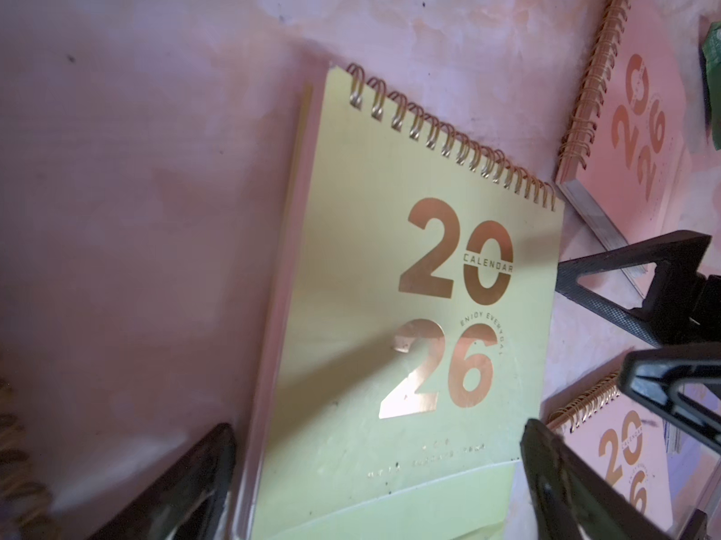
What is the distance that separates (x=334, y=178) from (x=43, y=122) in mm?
70

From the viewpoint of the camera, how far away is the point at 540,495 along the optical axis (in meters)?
0.08

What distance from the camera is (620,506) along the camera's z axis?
6.0 centimetres

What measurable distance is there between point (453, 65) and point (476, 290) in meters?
0.10

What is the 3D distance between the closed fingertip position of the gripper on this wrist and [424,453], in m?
0.04

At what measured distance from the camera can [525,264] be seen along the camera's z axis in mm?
149

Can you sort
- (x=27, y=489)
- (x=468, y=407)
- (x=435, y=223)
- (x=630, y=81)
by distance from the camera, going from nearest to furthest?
(x=27, y=489) < (x=435, y=223) < (x=468, y=407) < (x=630, y=81)

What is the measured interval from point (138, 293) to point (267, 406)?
0.152ft

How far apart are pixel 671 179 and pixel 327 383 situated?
37.0 centimetres

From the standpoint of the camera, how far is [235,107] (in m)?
0.09

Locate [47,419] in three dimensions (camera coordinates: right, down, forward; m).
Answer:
(-0.078, 0.035, 0.079)

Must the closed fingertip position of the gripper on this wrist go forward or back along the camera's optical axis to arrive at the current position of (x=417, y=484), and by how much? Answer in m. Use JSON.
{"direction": "forward", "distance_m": 0.030}

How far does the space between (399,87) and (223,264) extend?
0.09m

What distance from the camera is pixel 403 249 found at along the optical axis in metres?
0.11

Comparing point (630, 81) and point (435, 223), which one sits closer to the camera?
point (435, 223)

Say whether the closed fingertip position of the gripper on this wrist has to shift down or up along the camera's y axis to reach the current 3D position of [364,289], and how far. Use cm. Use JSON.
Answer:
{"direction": "up", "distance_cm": 4.3}

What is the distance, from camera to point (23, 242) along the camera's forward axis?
7.5 centimetres

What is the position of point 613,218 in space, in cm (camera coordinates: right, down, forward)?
(17.3, -3.3, 19.8)

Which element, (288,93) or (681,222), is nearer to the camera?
(288,93)

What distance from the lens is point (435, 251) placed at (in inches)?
4.65

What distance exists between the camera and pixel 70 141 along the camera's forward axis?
77mm

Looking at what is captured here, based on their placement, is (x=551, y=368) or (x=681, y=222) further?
(x=681, y=222)

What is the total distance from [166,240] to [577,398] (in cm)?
25.8

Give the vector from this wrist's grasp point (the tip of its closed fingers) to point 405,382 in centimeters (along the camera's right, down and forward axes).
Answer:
(1.3, -0.8, 2.0)

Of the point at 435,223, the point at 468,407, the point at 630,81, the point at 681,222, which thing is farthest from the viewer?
the point at 681,222

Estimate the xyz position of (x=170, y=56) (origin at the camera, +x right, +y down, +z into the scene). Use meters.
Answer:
(-0.052, -0.055, 0.084)

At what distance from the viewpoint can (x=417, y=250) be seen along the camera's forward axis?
114mm
